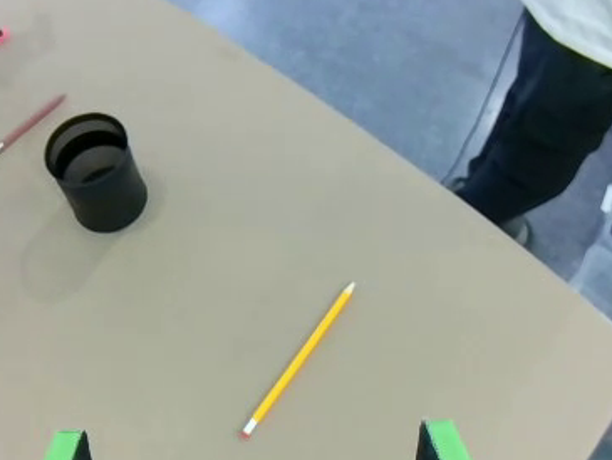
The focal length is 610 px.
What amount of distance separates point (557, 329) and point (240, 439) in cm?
33.3

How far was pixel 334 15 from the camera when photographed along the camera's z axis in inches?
81.32

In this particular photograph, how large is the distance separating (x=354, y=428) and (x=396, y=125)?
143.9 centimetres

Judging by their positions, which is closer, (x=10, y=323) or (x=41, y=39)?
(x=10, y=323)

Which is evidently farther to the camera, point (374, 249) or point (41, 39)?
point (41, 39)

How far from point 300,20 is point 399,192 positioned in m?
1.564

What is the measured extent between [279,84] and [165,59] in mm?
147

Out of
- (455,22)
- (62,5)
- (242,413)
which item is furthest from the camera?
(455,22)

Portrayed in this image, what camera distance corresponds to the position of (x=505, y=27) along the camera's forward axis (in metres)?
2.087

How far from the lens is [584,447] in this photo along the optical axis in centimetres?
52.8

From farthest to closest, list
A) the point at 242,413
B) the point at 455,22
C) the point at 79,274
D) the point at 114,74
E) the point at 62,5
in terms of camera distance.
1. the point at 455,22
2. the point at 62,5
3. the point at 114,74
4. the point at 79,274
5. the point at 242,413

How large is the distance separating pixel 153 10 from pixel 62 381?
1.616 feet

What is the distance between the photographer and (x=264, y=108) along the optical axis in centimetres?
68.8

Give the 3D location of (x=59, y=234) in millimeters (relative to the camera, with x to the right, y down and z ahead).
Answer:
(-258, 2, 604)

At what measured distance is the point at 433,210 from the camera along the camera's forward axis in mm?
636

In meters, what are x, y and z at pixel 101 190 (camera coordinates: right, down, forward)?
(-0.187, -0.038, 0.538)

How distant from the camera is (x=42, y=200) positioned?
622 millimetres

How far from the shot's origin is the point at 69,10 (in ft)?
2.490

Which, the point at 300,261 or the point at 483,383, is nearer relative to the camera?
the point at 483,383

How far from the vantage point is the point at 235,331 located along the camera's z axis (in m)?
0.566

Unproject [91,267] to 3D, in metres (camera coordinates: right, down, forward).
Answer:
(-0.217, 0.037, 0.589)

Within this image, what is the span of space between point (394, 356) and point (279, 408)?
0.119 m

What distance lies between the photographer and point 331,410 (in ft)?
1.762
